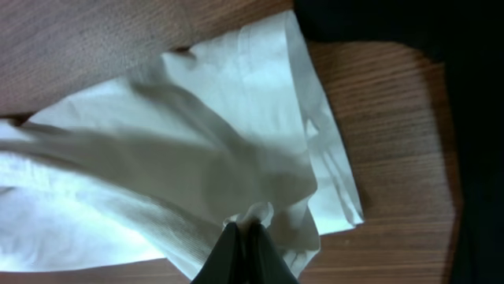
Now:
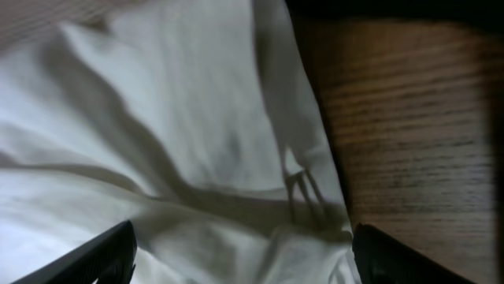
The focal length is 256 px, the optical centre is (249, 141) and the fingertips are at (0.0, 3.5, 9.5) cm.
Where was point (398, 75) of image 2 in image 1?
[372, 71]
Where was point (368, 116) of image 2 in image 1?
[356, 97]
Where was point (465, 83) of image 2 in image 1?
[410, 73]
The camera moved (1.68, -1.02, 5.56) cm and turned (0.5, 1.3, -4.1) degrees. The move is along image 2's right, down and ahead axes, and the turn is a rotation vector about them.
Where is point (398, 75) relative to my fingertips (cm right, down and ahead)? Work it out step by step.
Same point in image 1: (372, 71)
Lens distortion: small
Without the rotation = (372, 71) rotated by (-0.5, -1.3, 4.1) degrees = (369, 83)
Shift in x = 369 - 398 = -29 px
Pixels from centre = 369 - 249 = 120 px
Depth = (focal length * move right - pixels from centre * move ahead) / shift = (256 * 1.68 - 120 * 5.56) / (-29) = (430.08 - 667.2) / (-29) = -237.12 / (-29) = 8.2 cm
Right of the camera = (x - centre x) * depth / focal length = (398 - 249) * 8.2 / 256 = 4.8 cm
Down from the camera = (y - centre y) * depth / focal length = (75 - 141) * 8.2 / 256 = -2.1 cm
Offset = (right, down, depth) - fingertips = (4.8, -2.1, 8.2) - (0.0, 3.5, 9.5) = (4.8, -5.6, -1.3) cm
Would closing now pinch that exact spot? no
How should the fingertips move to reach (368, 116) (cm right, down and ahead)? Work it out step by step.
Same point in image 1: (356, 97)
Lens distortion: small
Without the rotation = (356, 97) rotated by (-0.5, -1.3, 4.1) degrees = (352, 107)
Shift in x = 352 - 368 = -16 px
Pixels from centre = 352 - 249 = 103 px
Depth = (focal length * move right - pixels from centre * move ahead) / shift = (256 * 1.68 - 103 * 5.56) / (-16) = (430.08 - 572.68) / (-16) = -142.6 / (-16) = 8.9 cm
Right of the camera = (x - centre x) * depth / focal length = (368 - 249) * 8.9 / 256 = 4.1 cm
Down from the camera = (y - centre y) * depth / focal length = (116 - 141) * 8.9 / 256 = -0.9 cm
Offset = (right, down, depth) - fingertips = (4.1, -0.9, 8.9) - (0.0, 3.5, 9.5) = (4.1, -4.4, -0.6) cm
Would closing now pinch that exact spot? no
